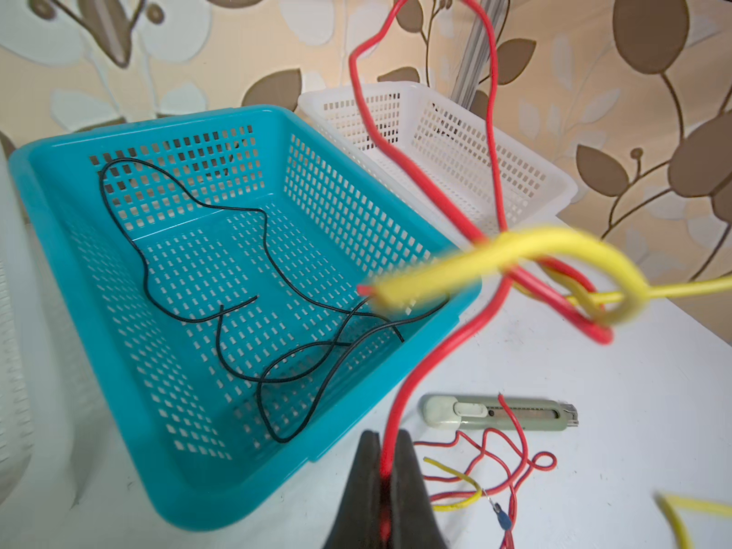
Distance, the spot at (120, 427) to the spot at (659, 440) (millimeters)? Reply in plain English.
The Euclidean distance from the spot at (120, 427) to the spot at (659, 440) measures 466 mm.

Distance, the spot at (349, 185) to the spot at (467, 530) (millimeters)? Reply in plain English.
The Euclidean distance from the spot at (349, 185) to the spot at (467, 530) measures 321 mm.

Distance, the spot at (723, 93) to the spot at (336, 94) (millimeters)? Reply in plain English.
The Euclidean distance from the spot at (723, 93) to the spot at (336, 94) measures 536 mm.

